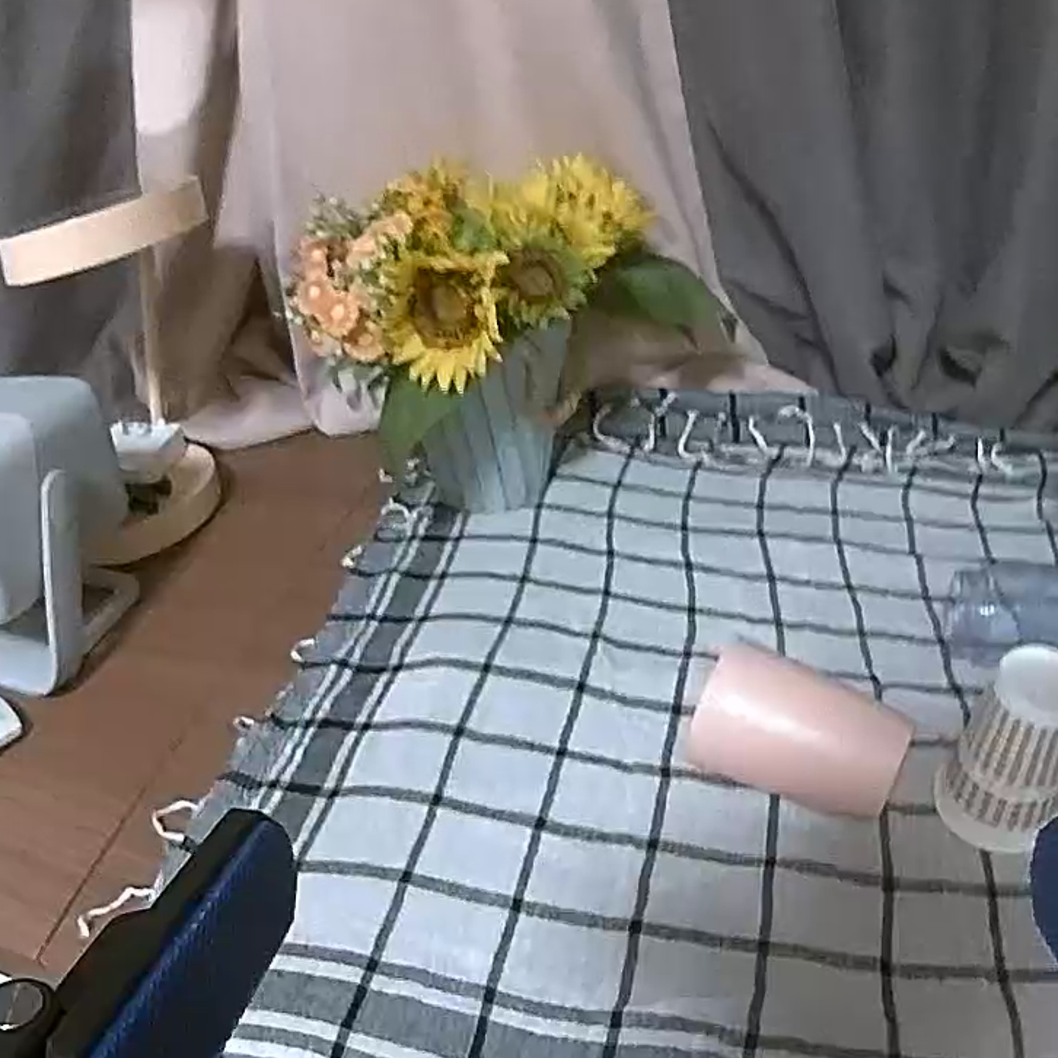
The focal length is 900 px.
Would you mind estimating how wide the pink cup at [774, 727] is? 6.4 cm
Depth to the cloth at [580, 971], please. 37.0 cm
What's the physical length of the pink cup at [774, 727]? 10.4 cm
